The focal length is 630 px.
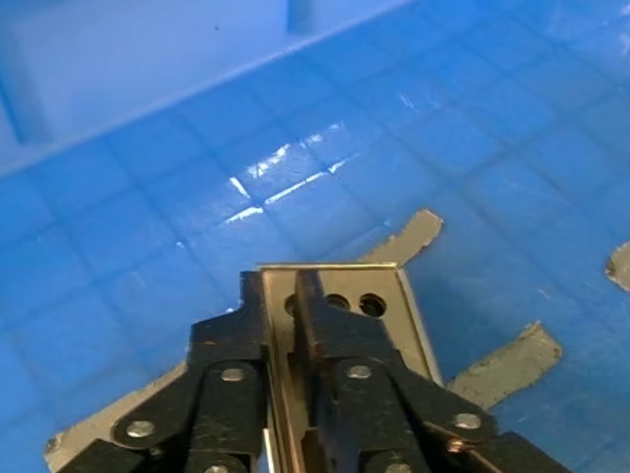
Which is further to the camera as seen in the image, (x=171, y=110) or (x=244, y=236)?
(x=171, y=110)

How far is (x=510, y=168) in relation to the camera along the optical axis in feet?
0.802

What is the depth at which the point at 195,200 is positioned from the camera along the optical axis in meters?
0.225

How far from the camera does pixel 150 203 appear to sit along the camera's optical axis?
0.732 ft

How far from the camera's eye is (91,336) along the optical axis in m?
0.188

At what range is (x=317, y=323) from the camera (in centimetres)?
14.3

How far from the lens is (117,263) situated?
20.6cm

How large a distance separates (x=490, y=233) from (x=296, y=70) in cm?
10.9

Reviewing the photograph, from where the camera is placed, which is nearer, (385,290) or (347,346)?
(347,346)

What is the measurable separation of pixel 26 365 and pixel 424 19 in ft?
0.747

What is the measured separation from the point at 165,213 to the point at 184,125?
0.046m

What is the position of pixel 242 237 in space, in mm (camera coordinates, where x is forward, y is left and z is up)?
(216, 25, -1)

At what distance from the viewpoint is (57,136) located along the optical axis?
0.765 ft

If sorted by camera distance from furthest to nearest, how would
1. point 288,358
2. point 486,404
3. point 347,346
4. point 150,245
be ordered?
point 150,245
point 486,404
point 288,358
point 347,346

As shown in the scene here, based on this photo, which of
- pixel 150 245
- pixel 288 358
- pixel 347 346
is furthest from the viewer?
pixel 150 245

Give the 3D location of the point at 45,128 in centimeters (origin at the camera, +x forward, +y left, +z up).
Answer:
(22.8, 10.1, 4.1)

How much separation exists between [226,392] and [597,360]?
131 mm

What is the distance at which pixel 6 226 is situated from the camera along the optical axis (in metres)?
0.213

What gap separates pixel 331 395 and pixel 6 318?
0.125 meters

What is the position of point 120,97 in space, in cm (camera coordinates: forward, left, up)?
(24.0, 7.6, 5.4)

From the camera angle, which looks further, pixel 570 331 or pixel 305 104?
pixel 305 104

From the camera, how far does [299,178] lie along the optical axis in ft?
0.770

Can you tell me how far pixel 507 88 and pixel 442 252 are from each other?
9.3cm
